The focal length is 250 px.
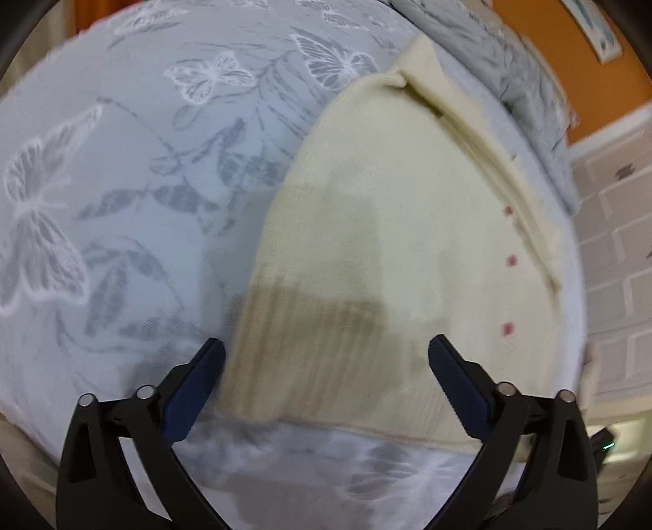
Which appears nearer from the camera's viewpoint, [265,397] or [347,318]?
[265,397]

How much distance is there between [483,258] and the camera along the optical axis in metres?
0.197

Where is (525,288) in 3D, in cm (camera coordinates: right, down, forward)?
(24.5, 2.9, 23.5)

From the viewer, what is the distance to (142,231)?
0.320ft

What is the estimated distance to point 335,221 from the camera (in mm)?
134

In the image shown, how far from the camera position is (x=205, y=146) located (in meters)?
0.121

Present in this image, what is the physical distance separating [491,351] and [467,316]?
5.2cm

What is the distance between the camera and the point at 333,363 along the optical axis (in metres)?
0.120

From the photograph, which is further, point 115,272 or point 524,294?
point 524,294

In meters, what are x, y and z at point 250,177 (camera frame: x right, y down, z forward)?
(-0.041, -0.049, 0.129)

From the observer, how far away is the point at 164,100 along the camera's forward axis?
0.113 meters

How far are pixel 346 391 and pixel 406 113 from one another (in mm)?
240

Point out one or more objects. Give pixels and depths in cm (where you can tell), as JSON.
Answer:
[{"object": "pale brick-pattern wall", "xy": [611, 228]}, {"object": "orange wall", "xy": [571, 53]}, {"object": "cream knitted cardigan", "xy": [387, 228], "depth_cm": 15.1}, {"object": "pale blue butterfly-print bedspread", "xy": [122, 163], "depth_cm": 9.6}, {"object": "grey quilt", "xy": [526, 82]}]

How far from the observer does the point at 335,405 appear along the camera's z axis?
0.391 ft

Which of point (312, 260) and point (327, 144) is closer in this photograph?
point (312, 260)

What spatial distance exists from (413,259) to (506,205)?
22.4cm

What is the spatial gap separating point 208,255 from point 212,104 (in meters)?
0.104

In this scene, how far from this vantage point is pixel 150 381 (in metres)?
0.084
